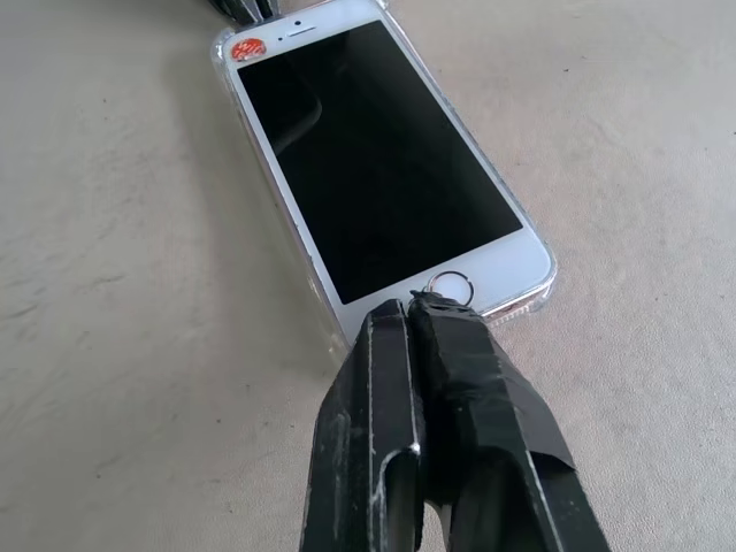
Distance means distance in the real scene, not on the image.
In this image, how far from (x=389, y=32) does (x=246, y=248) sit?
0.08 metres

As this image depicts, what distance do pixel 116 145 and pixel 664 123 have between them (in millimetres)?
177

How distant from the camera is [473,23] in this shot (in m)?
0.17

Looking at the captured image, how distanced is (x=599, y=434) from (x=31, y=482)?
137 mm

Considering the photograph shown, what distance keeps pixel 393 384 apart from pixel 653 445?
8.1 centimetres

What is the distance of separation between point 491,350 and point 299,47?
0.388 feet

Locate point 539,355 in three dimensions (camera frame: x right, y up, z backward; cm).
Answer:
(4.6, -2.1, -11.7)

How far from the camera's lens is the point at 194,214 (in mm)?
134

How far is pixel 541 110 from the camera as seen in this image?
14.9 cm

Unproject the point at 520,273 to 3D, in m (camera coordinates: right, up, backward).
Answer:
(0.038, 0.001, -0.108)

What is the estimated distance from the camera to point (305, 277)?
0.12 metres

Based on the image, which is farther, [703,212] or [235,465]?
[703,212]

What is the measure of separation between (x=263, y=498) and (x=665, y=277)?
120 millimetres

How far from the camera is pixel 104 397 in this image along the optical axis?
115 millimetres

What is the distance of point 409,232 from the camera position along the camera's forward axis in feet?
0.38

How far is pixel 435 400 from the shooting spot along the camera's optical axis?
0.210 ft

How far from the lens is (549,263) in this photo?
109 mm

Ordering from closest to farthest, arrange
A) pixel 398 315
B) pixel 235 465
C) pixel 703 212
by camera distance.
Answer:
1. pixel 398 315
2. pixel 235 465
3. pixel 703 212

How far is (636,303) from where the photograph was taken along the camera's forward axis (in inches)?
4.81

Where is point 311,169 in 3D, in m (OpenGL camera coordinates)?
(-0.014, 0.029, -0.124)

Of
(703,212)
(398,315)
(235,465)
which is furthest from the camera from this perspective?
(703,212)

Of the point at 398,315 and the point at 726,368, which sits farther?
the point at 726,368

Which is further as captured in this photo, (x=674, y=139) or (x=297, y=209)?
(x=674, y=139)
